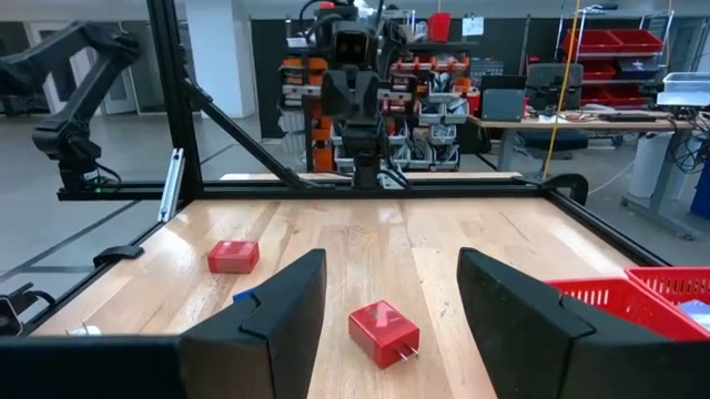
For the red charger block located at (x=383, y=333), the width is 6.1 cm.
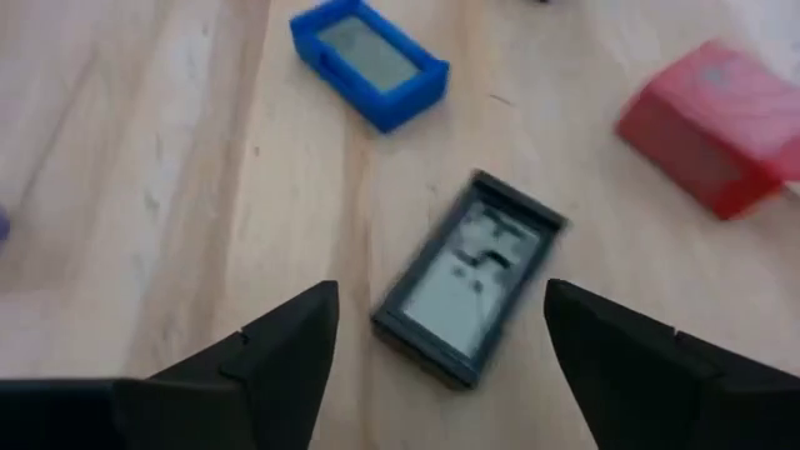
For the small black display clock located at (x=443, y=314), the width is 3.2 cm.
